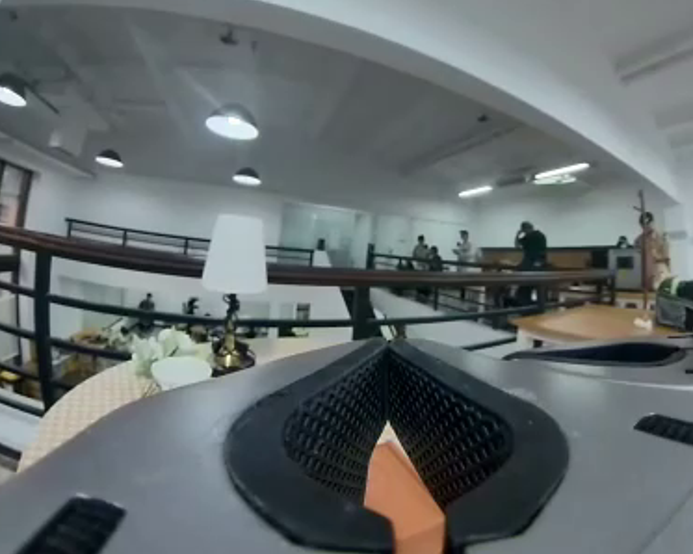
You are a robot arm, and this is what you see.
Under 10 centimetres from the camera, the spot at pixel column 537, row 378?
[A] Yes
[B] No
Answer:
[A] Yes
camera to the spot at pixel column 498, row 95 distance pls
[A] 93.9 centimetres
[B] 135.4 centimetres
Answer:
[B] 135.4 centimetres
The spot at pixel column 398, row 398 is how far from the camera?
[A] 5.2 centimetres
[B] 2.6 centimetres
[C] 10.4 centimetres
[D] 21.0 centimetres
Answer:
[C] 10.4 centimetres
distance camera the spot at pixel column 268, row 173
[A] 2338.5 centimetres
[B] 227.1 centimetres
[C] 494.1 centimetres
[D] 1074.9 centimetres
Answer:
[C] 494.1 centimetres
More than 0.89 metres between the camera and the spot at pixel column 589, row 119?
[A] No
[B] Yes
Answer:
[B] Yes
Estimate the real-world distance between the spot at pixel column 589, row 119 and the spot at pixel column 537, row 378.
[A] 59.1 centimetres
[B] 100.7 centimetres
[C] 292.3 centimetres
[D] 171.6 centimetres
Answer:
[C] 292.3 centimetres
